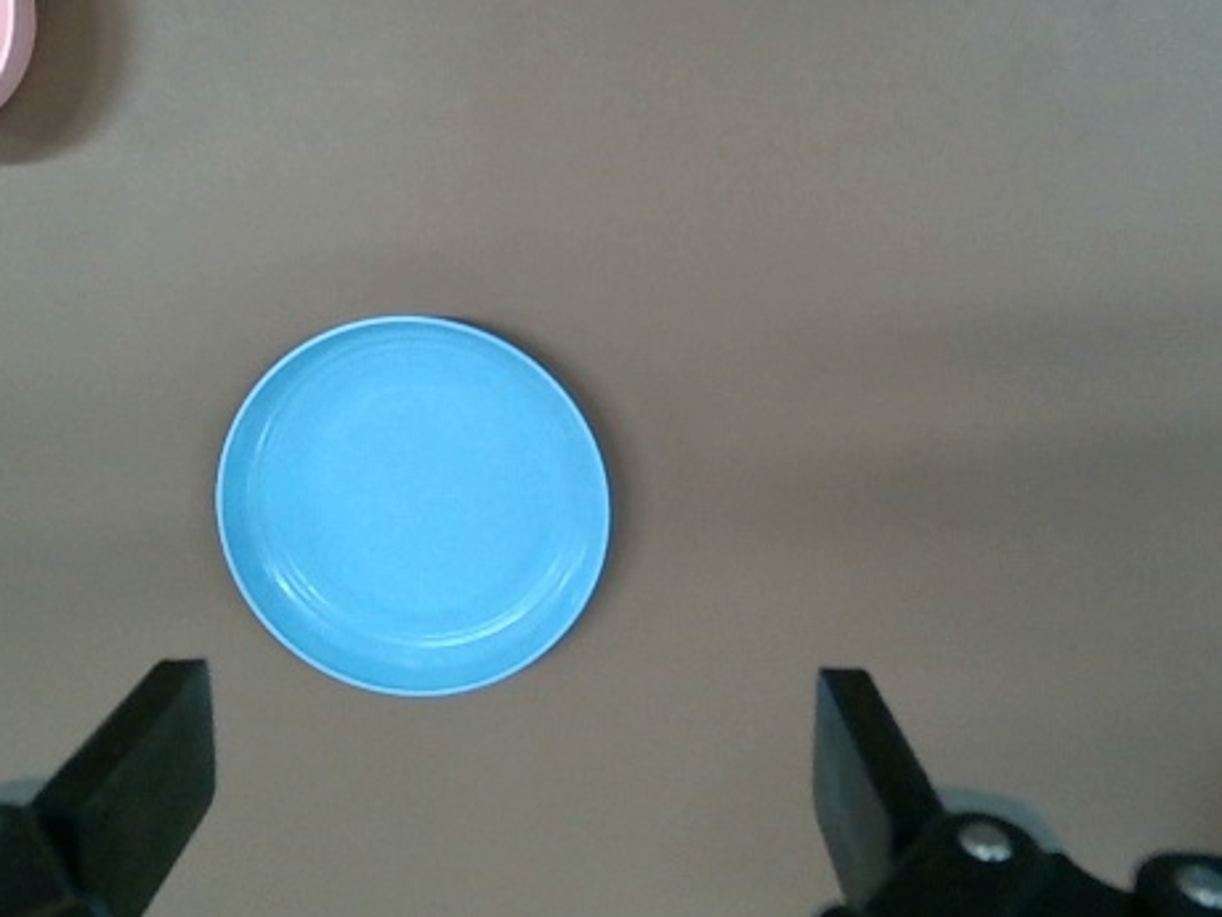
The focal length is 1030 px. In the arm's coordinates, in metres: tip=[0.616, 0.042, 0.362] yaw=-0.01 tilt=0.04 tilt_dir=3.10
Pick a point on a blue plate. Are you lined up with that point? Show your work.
Blue plate: pixel (418, 503)
Spot straight below the gripper: (593, 352)
Gap right in the picture ≈ -0.092 m
Gap up in the picture ≈ -0.079 m
Picture right, in the arm's axes = (cos(yaw), sin(yaw)) = (cos(-0.01), sin(-0.01)) = (1.000, -0.010)
Picture up, in the arm's axes = (-sin(yaw), cos(yaw)) = (0.010, 1.000)
Move = gap right × picture right + gap up × picture up = -0.092 × (1.000, -0.010) + (-0.079) × (0.010, 1.000) = (-0.093, -0.078) m
New position = tip + move = (0.616, 0.042) + (-0.093, -0.078) = (0.523, -0.036) m
Distance to move = √((-0.093)² + (-0.078)²) = 0.121 m
Lined up (within 0.02 m)? 0.121 ≥ 0.02, so no
